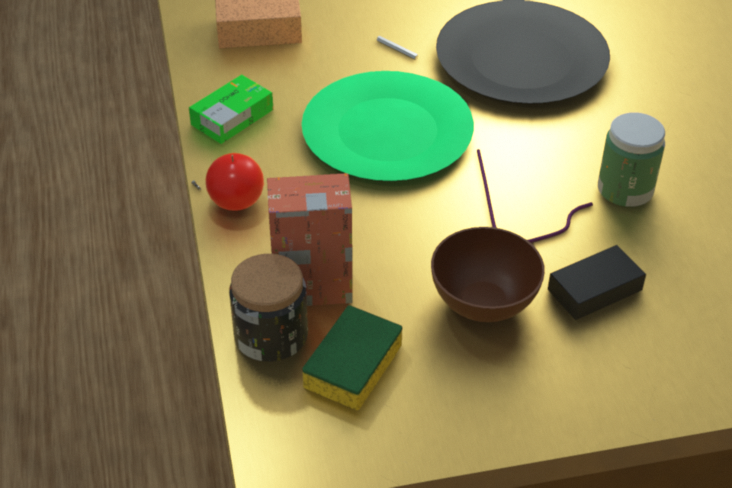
The actual distance between the bowl seen at (486, 273) and the spot at (175, 151) is close to one hundred fifty-three centimetres.
The estimated depth of the bowl seen at (486, 273) from the camera is one hundred fifty-four centimetres.
The z-distance from the camera to the sponge seen at (352, 357) is one hundred forty-one centimetres.
In this image, the depth of the spot at (518, 94) is roughly one hundred eighty centimetres.
Depth-wise, of the spot at (252, 11) and the spot at (361, 365), the nearer is the spot at (361, 365).
